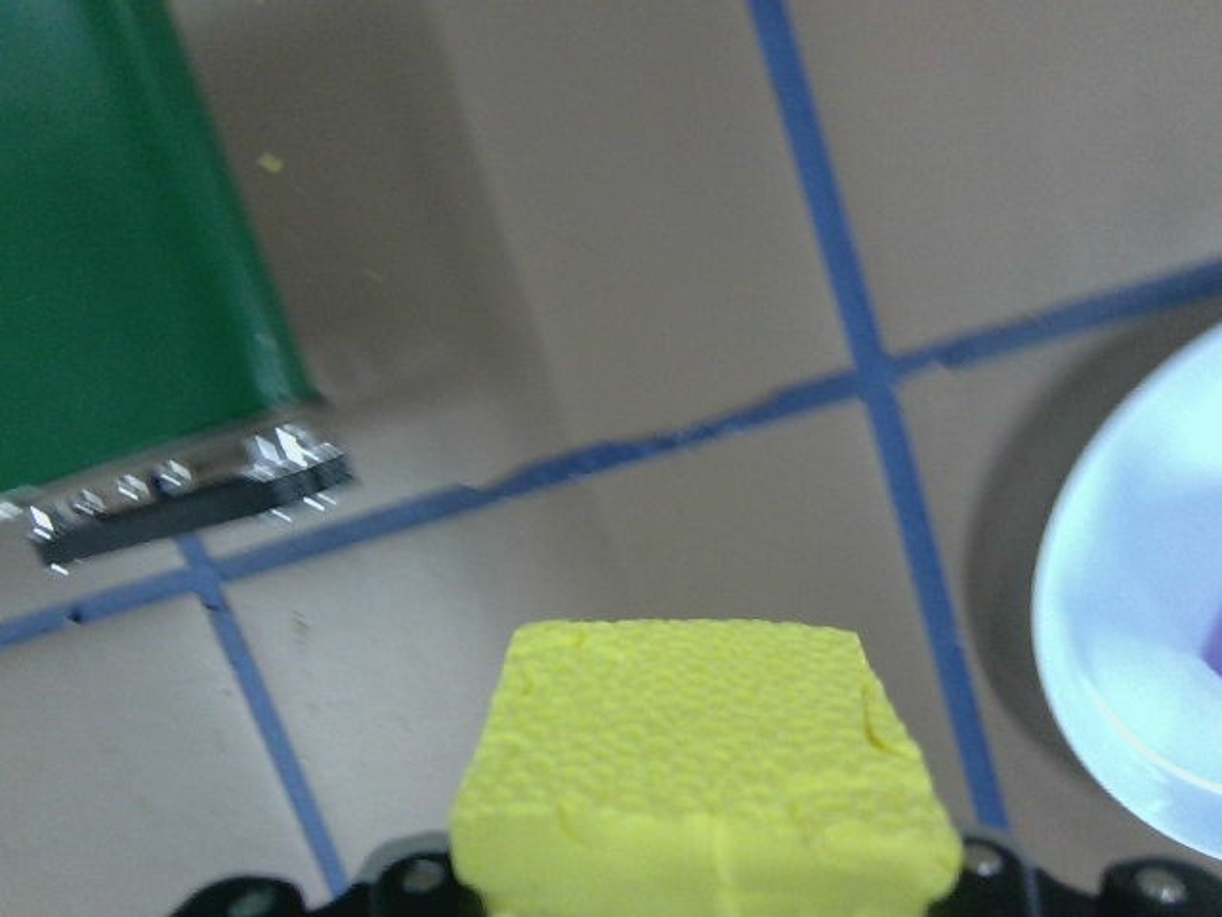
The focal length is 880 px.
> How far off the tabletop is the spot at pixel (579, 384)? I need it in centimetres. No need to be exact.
0
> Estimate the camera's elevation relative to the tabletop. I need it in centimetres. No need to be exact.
27
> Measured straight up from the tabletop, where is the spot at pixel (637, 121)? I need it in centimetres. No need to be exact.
0
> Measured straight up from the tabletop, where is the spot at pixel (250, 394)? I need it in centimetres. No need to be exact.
7
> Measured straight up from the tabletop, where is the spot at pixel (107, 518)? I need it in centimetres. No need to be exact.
5
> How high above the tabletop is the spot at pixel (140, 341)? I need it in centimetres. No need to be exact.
7
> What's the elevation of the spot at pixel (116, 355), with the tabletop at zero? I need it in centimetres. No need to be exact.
7
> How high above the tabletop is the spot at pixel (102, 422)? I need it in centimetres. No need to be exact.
7
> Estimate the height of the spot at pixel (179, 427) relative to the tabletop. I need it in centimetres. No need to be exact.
7
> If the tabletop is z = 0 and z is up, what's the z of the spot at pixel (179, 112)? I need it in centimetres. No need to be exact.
6
